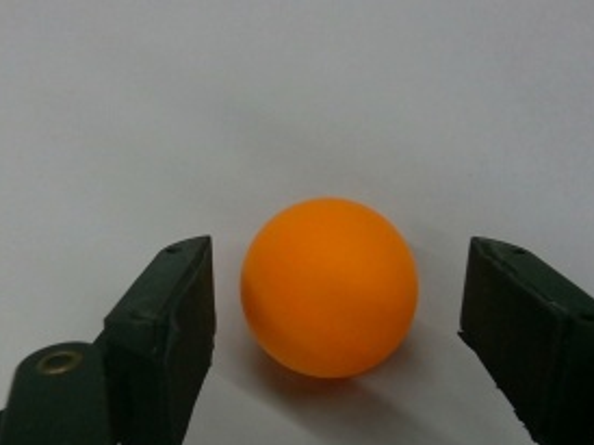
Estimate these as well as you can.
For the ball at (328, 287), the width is 4 centimeters.
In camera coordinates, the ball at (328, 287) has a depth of 10 centimeters.
